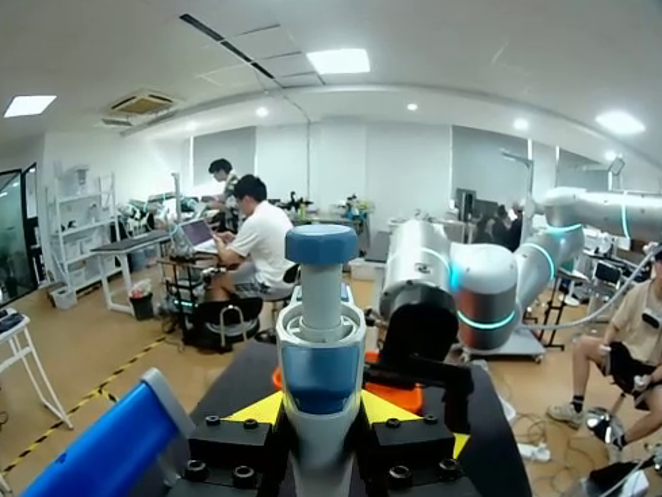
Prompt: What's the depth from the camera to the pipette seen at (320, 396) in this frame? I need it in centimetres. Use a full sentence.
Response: From where the picture was taken, the pipette seen at (320, 396) is about 7.4 cm away.

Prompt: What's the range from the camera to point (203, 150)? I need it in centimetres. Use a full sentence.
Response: The estimated depth of point (203, 150) from the camera is 570.9 cm.

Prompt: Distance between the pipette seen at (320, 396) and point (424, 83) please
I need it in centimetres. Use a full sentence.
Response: Going straight from the pipette seen at (320, 396) to point (424, 83) covers 394.6 cm.

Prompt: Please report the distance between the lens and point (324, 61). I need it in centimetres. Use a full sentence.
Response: Point (324, 61) is at a depth of 257.5 cm.

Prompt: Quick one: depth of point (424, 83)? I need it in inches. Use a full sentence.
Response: In this image, the depth of point (424, 83) is roughly 123.0 in.

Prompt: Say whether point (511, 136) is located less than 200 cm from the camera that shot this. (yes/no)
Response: No

